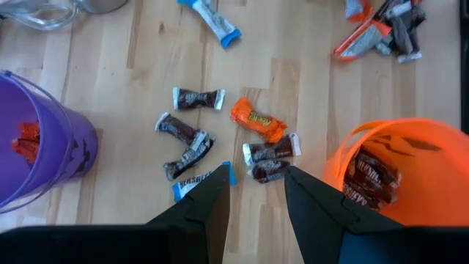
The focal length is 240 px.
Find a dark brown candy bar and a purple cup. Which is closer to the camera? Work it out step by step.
Dark brown candy bar: pixel (187, 99), depth ≈ 33.5 cm
Purple cup: pixel (67, 154), depth ≈ 27.1 cm
Compare the depths: 27.1 < 33.5
Answer: purple cup
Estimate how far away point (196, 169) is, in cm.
33.8
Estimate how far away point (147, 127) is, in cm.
34.9
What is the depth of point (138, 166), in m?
0.344
